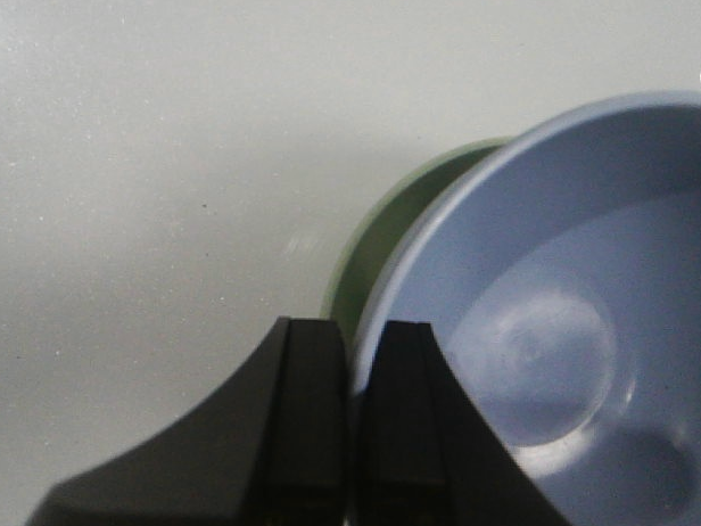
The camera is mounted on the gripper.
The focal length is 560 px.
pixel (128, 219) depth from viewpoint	0.204 metres.
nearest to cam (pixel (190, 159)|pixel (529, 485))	Pixel (529, 485).
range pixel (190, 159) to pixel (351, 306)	0.082 metres.
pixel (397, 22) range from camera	0.222 metres.
